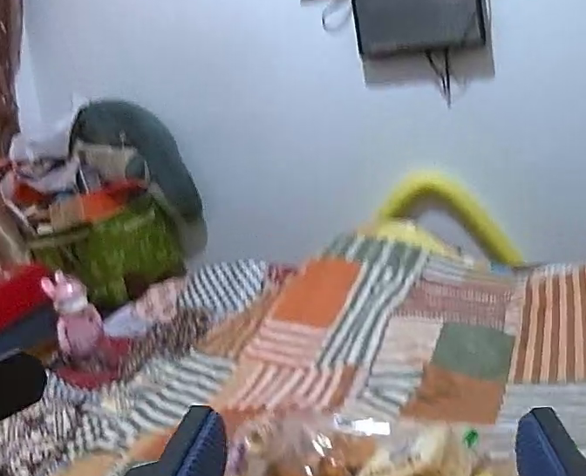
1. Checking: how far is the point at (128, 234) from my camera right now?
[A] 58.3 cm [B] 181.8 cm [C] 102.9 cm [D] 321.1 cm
B
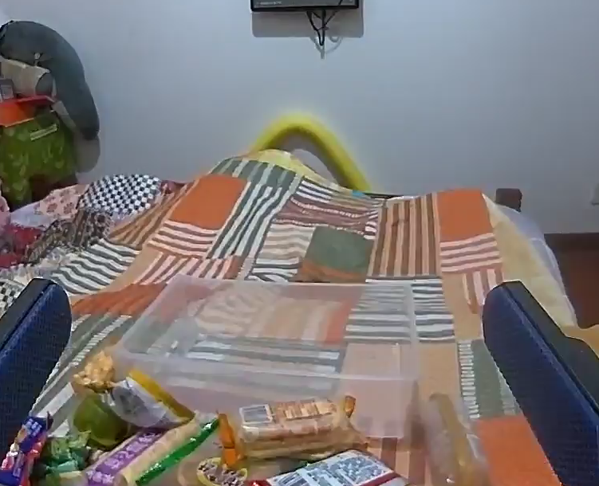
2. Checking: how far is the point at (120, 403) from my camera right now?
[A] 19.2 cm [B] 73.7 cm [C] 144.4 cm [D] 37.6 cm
D
